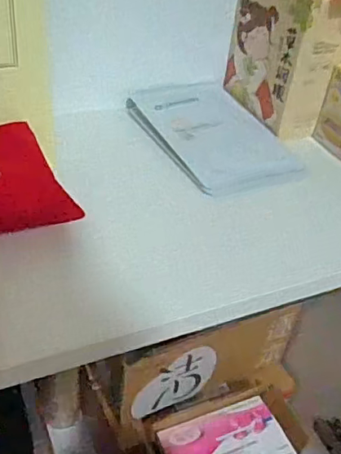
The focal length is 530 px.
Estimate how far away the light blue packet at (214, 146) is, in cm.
51.3
